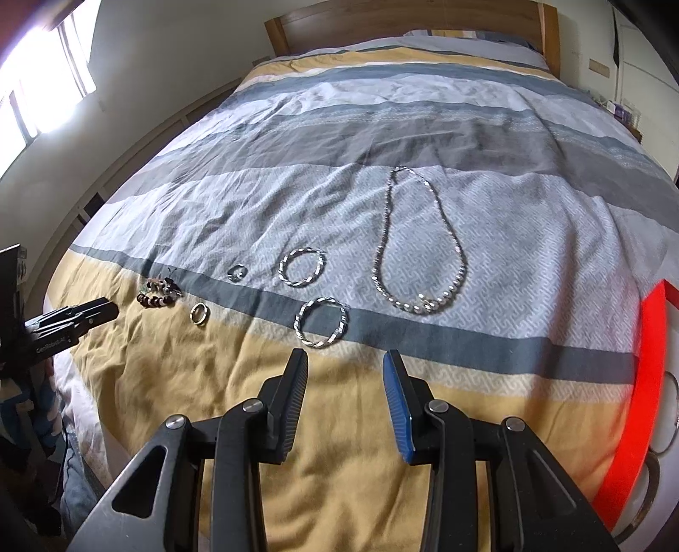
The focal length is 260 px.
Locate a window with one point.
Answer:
[38,85]

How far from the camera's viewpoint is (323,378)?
0.16m

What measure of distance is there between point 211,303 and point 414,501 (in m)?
0.22

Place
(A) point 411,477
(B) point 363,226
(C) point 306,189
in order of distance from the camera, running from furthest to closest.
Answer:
(C) point 306,189 > (B) point 363,226 > (A) point 411,477

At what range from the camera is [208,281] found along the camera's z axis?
23.2 cm

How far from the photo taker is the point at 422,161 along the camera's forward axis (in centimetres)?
26.2

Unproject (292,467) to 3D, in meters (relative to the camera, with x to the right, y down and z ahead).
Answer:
(-0.032, 0.109, 0.131)

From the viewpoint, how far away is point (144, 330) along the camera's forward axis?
0.708 ft

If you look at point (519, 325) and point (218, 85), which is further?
point (218, 85)

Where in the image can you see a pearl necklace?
(418, 246)

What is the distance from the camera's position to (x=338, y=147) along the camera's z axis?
326 mm

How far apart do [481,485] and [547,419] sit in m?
0.06

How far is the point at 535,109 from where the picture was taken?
13.01 inches

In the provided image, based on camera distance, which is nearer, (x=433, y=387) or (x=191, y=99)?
(x=433, y=387)

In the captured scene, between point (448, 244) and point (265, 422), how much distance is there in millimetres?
176

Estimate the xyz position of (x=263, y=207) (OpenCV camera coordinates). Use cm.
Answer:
(-9.3, -9.3, 27.7)

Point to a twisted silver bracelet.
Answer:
[321,321]

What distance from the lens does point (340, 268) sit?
0.21 m

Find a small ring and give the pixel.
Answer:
[237,271]

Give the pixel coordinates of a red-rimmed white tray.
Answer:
[640,407]

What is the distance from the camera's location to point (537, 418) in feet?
0.36

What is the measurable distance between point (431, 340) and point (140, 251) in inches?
15.81
